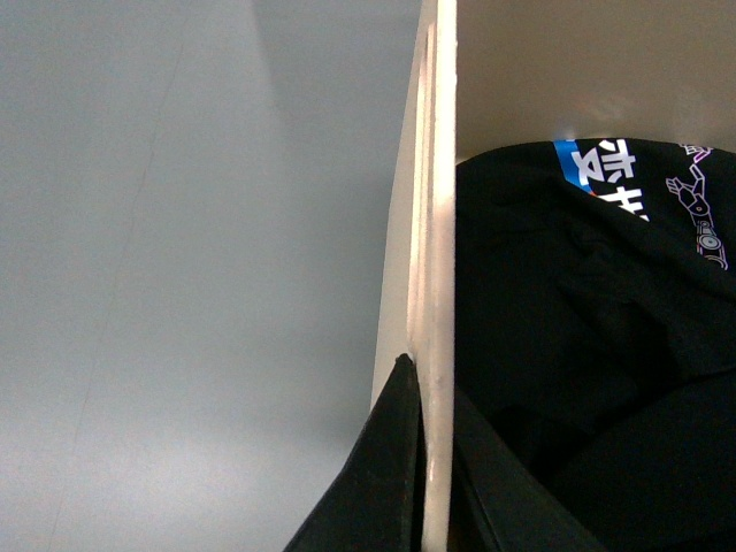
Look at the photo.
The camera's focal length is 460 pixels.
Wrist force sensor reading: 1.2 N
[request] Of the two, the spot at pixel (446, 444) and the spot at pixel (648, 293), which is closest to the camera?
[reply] The spot at pixel (446, 444).
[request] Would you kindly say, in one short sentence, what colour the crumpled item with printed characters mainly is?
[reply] It is mainly black.
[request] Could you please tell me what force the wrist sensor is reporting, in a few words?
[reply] 1.2 N
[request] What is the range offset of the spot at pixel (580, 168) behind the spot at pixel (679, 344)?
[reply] Around 0.038 m.
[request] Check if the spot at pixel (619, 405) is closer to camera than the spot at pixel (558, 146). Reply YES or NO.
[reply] YES.
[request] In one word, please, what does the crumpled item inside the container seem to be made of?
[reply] Fabric
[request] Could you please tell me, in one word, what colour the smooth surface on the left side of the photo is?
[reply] Grey
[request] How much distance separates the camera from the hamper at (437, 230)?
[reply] Around 0.075 m.
